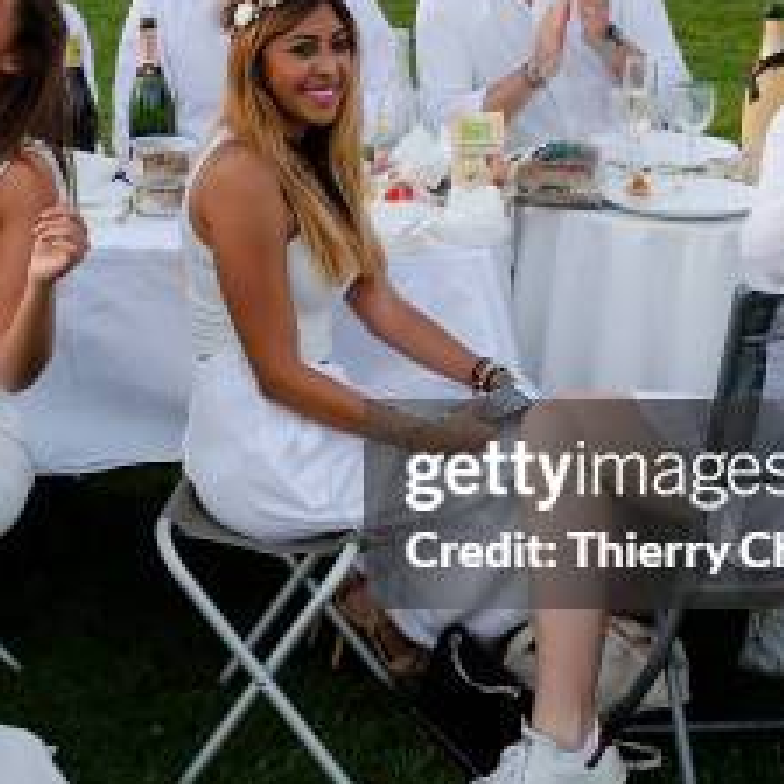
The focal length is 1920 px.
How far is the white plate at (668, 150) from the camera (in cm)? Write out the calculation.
Opposite edges: (597, 144), (740, 154)
True size ~ 30.7 cm
Size in pixels = sqrt((740 - 597)**2 + (154 - 144)**2) = 143 px
Distance = focal length * true size / size in pixels = 1920 * 30.7 / 143 = 412.2 cm
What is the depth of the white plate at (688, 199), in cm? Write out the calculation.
Opposite edges: (606, 196), (752, 196)
True size ~ 29.0 cm
Size in pixels = 752 - 606 = 146 px
Distance = focal length * true size / size in pixels = 1920 * 29.0 / 146 = 381.4 cm
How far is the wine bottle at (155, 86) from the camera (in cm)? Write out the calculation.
Opposite edges: (147, 17), (152, 137)
True size ~ 29.0 cm
Size in pixels = sqrt((152 - 147)**2 + (137 - 17)**2) = 120 px
Distance = focal length * true size / size in pixels = 1920 * 29.0 / 120 = 464.0 cm
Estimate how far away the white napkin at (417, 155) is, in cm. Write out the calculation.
Opposite edges: (420, 122), (420, 187)
True size ~ 13.6 cm
Size in pixels = 187 - 122 = 65 px
Distance = focal length * true size / size in pixels = 1920 * 13.6 / 65 = 401.7 cm
